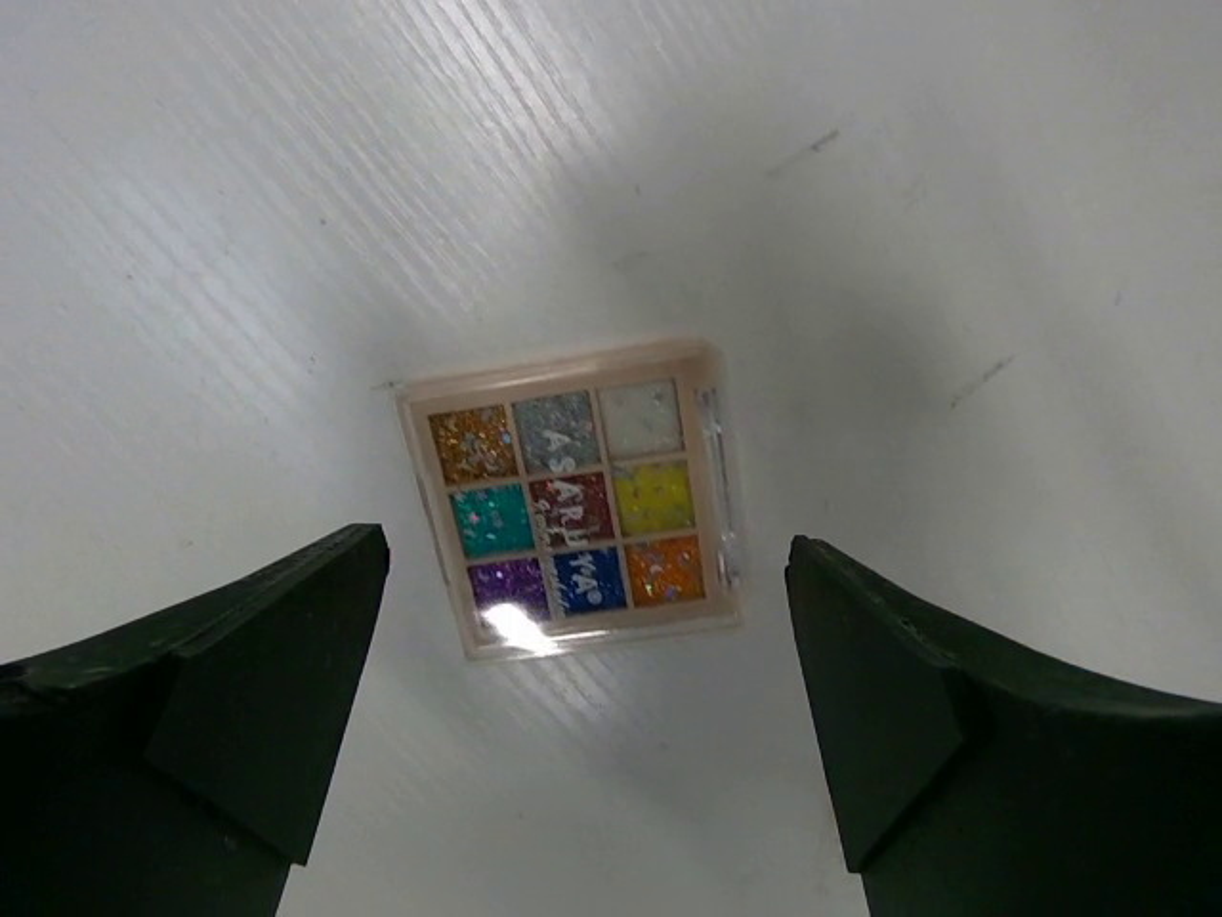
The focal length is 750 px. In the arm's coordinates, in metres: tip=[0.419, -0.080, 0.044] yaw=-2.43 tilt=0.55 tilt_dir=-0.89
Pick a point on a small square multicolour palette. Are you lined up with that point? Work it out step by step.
Small square multicolour palette: pixel (575, 488)
Where the gripper would land: (584, 493)
Error right in the image ≈ -0.002 m
Error up in the image ≈ 0.001 m
Image right, in the arm's axes = (cos(yaw), sin(yaw)) = (cos(-2.43), sin(-2.43)) = (-0.757, -0.653)
Image up, in the arm's axes = (-sin(yaw), cos(yaw)) = (0.653, -0.757)
Move = error right × image right + error up × image up = -0.002 × (-0.757, -0.653) + 0.001 × (0.653, -0.757) = (0.002, 0.001) m
Goal = tip + move = (0.419, -0.080) + (0.002, 0.001) = (0.421, -0.079) m
Length of the move = √(0.002² + 0.001²) = 0.002 m
Lined up (within 0.02 m)? 0.002 < 0.02, so yes
